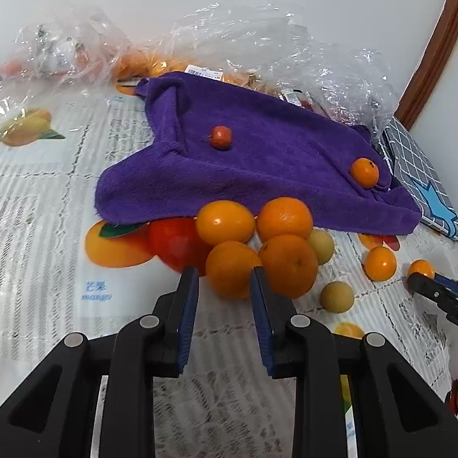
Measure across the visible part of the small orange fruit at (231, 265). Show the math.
Real size ≈ 3.2 cm
Endpoints: (219, 294), (242, 243)
Size in pixels = sqrt((242 - 219)^2 + (294 - 243)^2) = 56 px
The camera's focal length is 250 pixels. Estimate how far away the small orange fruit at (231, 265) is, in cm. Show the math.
Depth = focal length * real size / size in pixels = 250 * 3.2 / 56 = 14.3 cm
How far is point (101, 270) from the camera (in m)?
0.13
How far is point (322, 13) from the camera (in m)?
0.39
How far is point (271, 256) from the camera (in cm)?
14.5
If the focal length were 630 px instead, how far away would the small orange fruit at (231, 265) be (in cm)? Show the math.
Depth = focal length * real size / size in pixels = 630 * 3.2 / 56 = 36.0 cm
